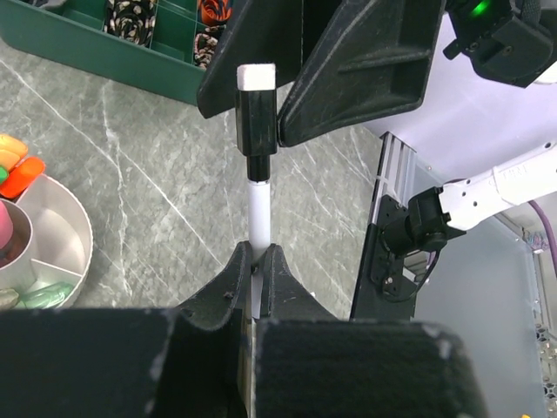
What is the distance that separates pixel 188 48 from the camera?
0.543 metres

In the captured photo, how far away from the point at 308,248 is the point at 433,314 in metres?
0.284

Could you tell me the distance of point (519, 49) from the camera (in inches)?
8.63

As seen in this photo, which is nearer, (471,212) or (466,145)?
(471,212)

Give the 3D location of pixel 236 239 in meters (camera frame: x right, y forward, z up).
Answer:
(-0.058, 0.486, -0.041)

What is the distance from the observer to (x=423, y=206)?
0.535 m

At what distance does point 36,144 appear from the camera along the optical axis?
1.324 feet

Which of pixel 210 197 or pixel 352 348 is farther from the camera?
pixel 210 197

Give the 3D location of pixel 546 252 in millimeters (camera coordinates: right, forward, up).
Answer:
(757, 949, -115)

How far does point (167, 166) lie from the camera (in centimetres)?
47.9

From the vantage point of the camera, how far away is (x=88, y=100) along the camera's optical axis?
459 mm

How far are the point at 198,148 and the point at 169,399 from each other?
0.506 meters

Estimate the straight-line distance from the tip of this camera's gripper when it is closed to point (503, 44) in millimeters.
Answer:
210

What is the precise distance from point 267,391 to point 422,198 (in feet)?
1.845

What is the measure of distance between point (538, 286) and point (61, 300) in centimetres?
102.3

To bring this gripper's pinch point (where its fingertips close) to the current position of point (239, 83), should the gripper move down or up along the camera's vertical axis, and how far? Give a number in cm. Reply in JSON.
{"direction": "up", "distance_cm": 6.0}

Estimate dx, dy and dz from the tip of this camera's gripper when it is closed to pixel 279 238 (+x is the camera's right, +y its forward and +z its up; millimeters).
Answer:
(10, 376, -24)

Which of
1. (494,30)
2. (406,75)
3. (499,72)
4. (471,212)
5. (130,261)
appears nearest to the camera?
(406,75)

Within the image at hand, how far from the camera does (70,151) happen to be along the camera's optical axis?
42.0cm

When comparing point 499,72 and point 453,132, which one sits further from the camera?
point 453,132

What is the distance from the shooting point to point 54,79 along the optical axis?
1.466ft

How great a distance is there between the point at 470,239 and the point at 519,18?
0.683 metres

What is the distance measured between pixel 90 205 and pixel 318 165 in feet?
1.264

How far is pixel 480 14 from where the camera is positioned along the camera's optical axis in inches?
8.72

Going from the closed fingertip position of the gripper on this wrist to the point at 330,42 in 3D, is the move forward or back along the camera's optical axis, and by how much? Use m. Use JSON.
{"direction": "back", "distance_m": 0.026}

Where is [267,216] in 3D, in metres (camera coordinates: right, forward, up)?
(-0.004, 0.135, -0.002)

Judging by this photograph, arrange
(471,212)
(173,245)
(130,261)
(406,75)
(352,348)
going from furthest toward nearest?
1. (471,212)
2. (173,245)
3. (130,261)
4. (406,75)
5. (352,348)
